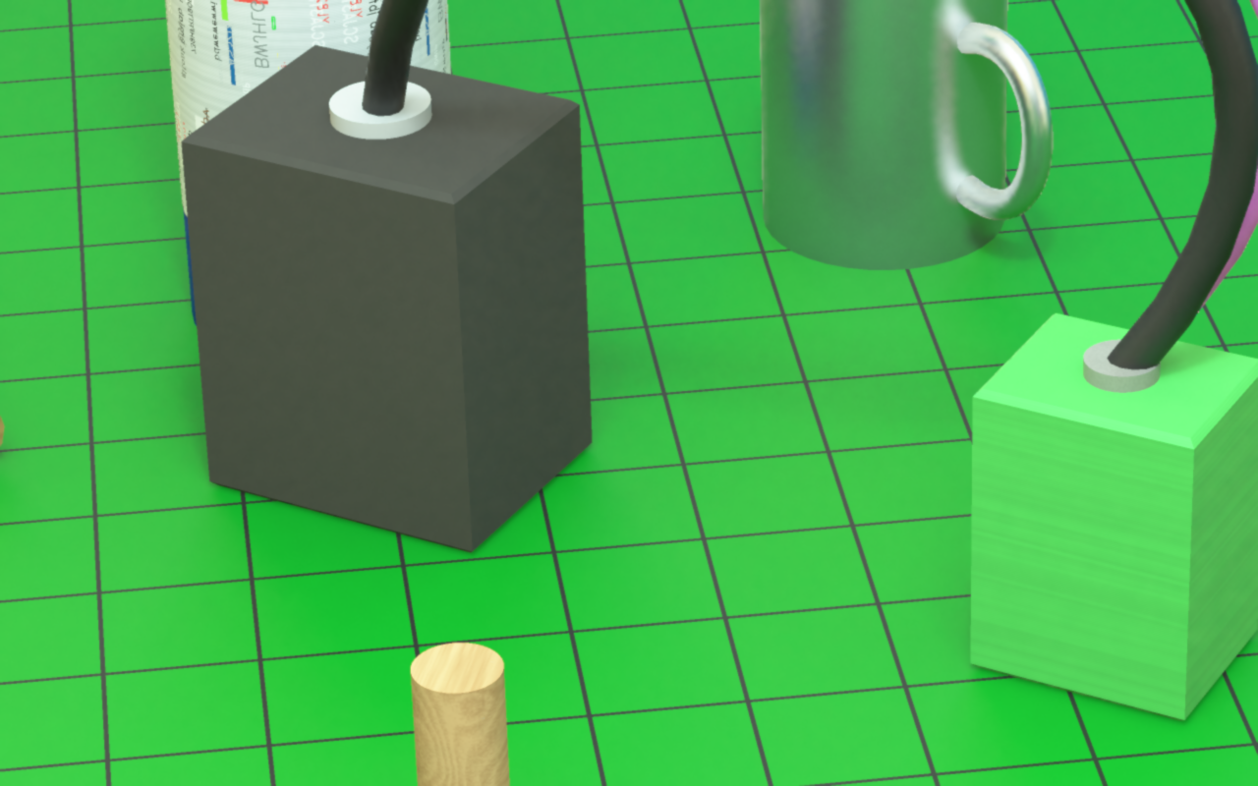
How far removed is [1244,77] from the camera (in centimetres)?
121.7

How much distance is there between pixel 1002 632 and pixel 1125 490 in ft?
0.216

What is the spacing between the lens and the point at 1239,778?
1.269 metres

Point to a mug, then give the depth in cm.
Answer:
(894, 129), 150.7 cm

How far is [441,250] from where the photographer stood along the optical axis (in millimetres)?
1334

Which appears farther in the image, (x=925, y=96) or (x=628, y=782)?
(x=925, y=96)

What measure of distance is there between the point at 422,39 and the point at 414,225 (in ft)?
0.433

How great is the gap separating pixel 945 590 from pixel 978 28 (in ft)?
0.726

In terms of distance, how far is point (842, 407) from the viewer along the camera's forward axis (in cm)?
145.3

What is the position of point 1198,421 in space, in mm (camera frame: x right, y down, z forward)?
(153, 8, 1258)

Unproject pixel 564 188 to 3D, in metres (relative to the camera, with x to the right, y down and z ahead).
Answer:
(-0.019, -0.060, 1.382)

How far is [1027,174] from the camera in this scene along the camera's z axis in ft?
4.904

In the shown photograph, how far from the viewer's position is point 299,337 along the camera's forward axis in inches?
54.18

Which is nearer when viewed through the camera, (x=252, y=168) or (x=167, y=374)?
(x=252, y=168)

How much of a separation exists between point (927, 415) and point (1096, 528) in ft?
0.582

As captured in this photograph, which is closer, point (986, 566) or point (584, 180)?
point (986, 566)

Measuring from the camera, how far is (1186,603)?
1273mm

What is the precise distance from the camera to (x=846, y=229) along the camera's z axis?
5.011 ft
